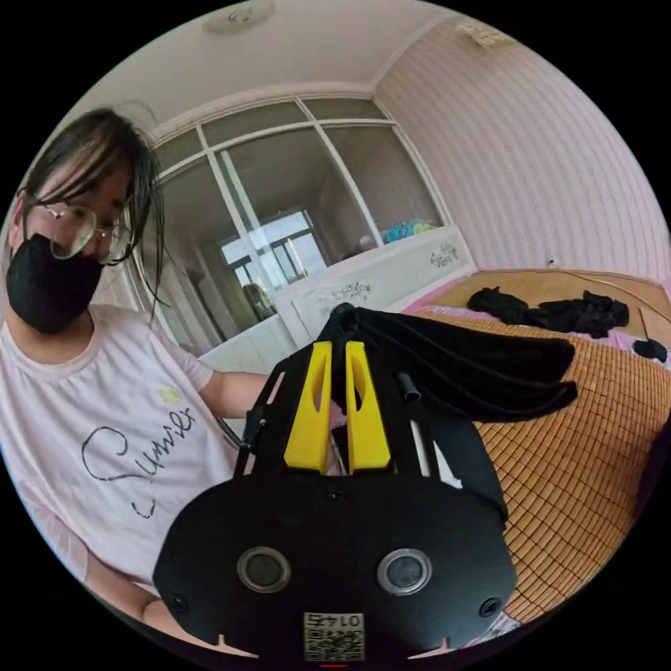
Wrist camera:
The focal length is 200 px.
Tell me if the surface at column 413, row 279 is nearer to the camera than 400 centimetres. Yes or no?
Yes

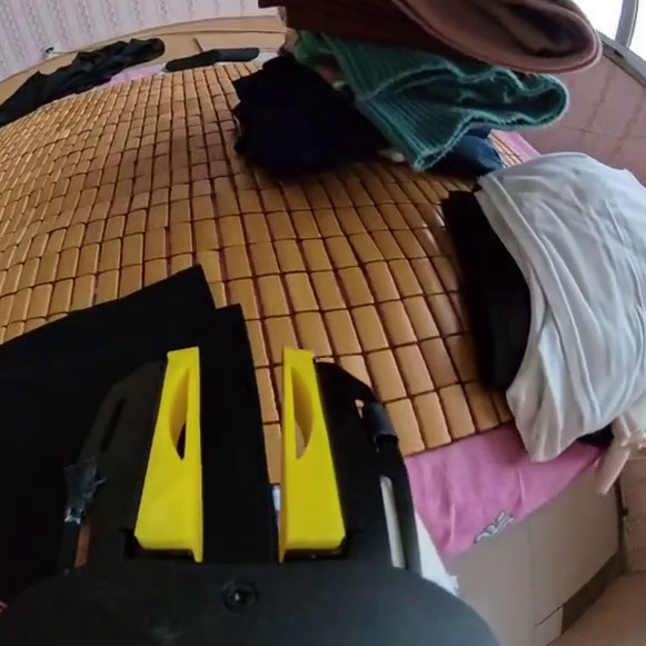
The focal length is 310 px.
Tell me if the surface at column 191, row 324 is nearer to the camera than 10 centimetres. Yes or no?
No

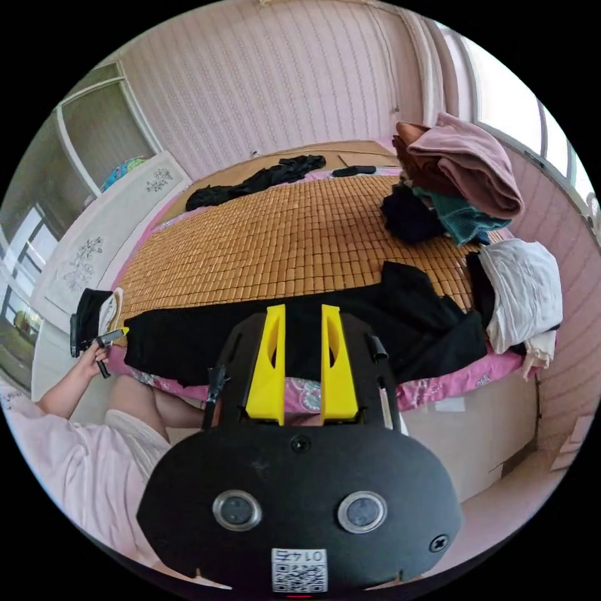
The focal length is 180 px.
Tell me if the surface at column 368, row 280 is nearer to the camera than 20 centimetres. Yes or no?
No

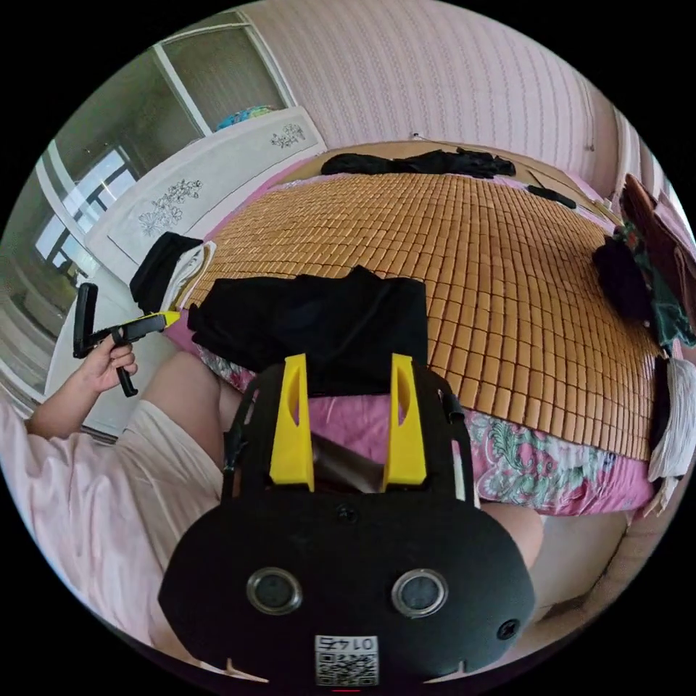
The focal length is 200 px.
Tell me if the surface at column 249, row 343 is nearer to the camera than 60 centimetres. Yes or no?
Yes

